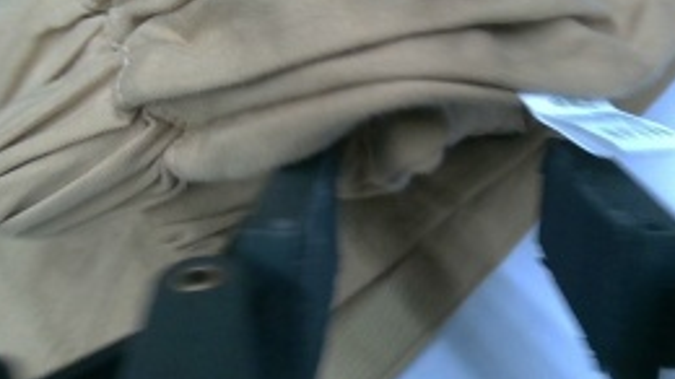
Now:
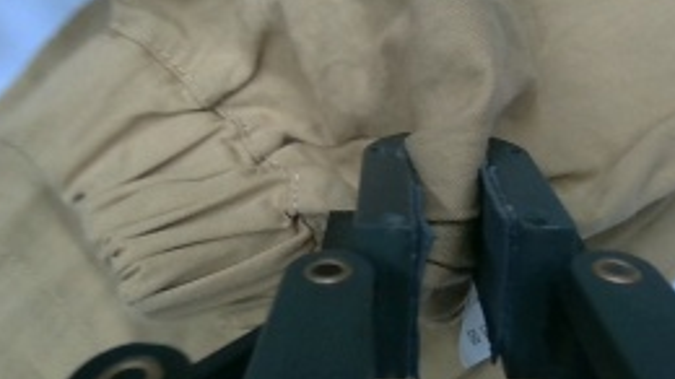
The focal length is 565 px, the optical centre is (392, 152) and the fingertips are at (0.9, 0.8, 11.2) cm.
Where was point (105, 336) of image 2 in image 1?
[15, 263]
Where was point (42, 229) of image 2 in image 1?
out of view
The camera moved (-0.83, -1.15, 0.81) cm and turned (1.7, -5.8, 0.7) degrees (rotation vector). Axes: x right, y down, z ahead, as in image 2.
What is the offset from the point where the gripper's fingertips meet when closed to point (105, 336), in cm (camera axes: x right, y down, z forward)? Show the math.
In image 1: (15, 263)
Lens distortion: small
With the camera's turn undone = (15, 263) rotated by (-1.7, 5.8, -0.7) degrees = (92, 277)
Parallax in y = 277 − 336 = -59 px
Pixels from centre = 277 − 152 = 125 px
Depth = (focal length × move down − pixels from centre × move ahead) / parallax = (565 × (-1.15) − 125 × 0.81) / (-59) = (-649.75 − 101.25) / (-59) = -751 / (-59) = 12.7 cm
Right of the camera = (x − centre x) × depth / focal length = (105 − 392) × 12.7 / 565 = -6.5 cm
Down from the camera = (y − centre y) × depth / focal length = (336 − 152) × 12.7 / 565 = 4.1 cm
Offset = (right, down, depth) − fingertips = (-6.5, 4.1, 12.7) − (0.9, 0.8, 11.2) = (-7.4, 3.3, 1.5) cm
Between the fingers? no
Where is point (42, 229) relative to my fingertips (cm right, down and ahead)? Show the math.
In image 1: out of view, so can't triangulate
Estimated depth ≈ 13.9 cm
Right of the camera = (x − centre x) × depth / focal length = (42 − 392) × 13.9 / 565 = -8.6 cm
Down from the camera = (y − centre y) × depth / focal length = (229 − 152) × 13.9 / 565 = 1.9 cm
Offset = (right, down, depth) − fingertips = (-8.6, 1.9, 13.9) − (0.9, 0.8, 11.2) = (-9.5, 1.1, 2.7) cm
Between the fingers? no
